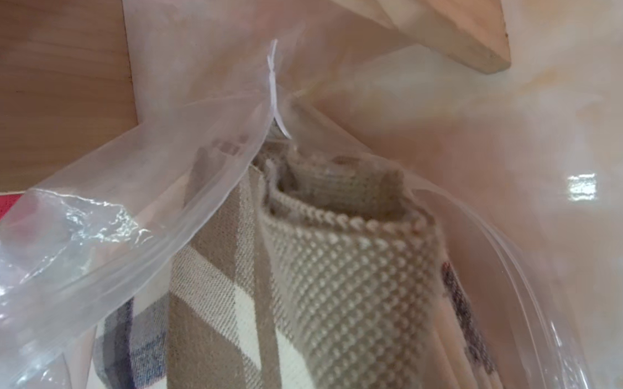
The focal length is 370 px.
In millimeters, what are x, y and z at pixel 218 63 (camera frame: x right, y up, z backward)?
(-77, 105, -328)

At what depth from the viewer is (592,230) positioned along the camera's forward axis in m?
0.159

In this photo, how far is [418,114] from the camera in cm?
21.1

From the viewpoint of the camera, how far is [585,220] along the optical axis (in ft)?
0.526

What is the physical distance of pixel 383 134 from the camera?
0.228 meters

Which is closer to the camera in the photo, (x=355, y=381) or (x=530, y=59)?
(x=355, y=381)

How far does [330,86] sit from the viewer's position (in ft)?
0.824

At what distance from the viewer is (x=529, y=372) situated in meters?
0.184

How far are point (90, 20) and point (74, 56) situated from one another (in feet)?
0.137

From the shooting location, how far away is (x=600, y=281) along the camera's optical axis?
15.9 centimetres

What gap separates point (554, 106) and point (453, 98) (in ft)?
0.169

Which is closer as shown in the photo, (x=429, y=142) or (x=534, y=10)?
(x=534, y=10)

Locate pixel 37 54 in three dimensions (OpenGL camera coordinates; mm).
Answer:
(-241, 119, -366)

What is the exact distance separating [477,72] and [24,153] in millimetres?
374

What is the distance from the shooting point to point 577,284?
0.165 m

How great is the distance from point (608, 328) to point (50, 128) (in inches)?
17.42
